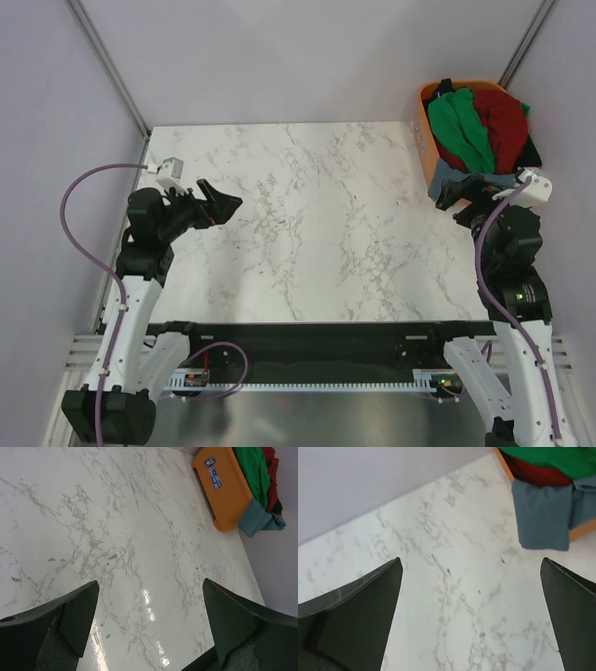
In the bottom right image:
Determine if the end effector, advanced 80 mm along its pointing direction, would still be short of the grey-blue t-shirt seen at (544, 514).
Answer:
Yes.
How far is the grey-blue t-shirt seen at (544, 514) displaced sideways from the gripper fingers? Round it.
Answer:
0.10 m to the right.
